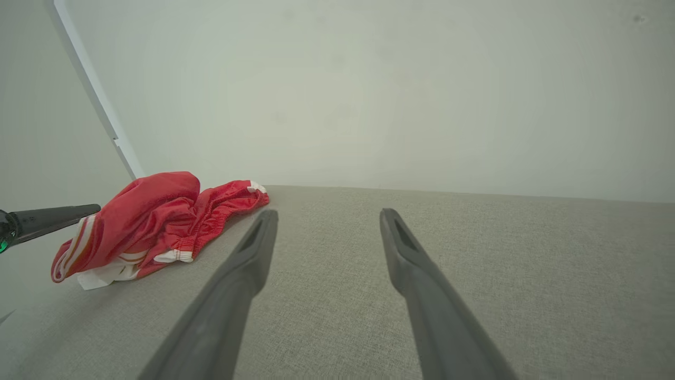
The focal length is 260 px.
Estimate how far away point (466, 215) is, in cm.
29.5
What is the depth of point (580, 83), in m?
0.350
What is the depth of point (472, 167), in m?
0.467
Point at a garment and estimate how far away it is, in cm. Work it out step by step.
Location: (151, 230)
Opposite edges: (141, 177), (168, 263)
Size in the image = sqrt((168 - 141)**2 + (263 - 177)**2) = 90 px
Actual size ~ 12.0 cm
Depth = focal length * actual size / size in the image = 260 * 12.0 / 90 = 34.7 cm
